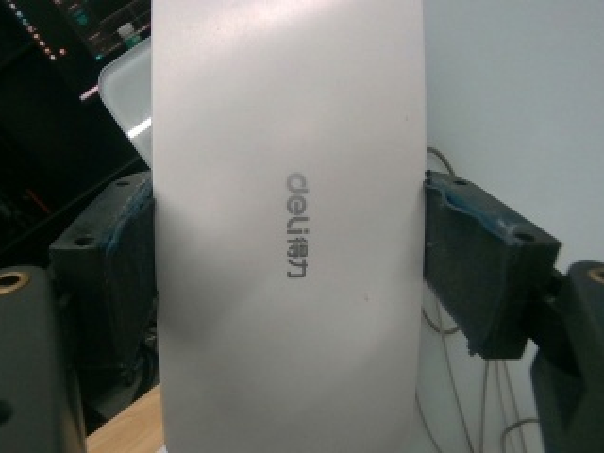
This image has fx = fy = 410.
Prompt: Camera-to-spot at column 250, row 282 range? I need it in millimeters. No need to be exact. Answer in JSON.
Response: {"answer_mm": 99}

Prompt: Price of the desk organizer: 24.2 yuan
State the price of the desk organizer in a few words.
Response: 24.2 yuan

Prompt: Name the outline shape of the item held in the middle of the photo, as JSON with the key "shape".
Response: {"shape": "rectangle"}

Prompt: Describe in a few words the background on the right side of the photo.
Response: A plain, pale wall-like surface with loose cables

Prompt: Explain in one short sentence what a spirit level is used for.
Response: A spirit level is used to check whether a surface is perfectly horizontal or vertical.

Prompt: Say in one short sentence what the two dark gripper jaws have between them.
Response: A pale box-like object with a deli logo is between the two jaws.

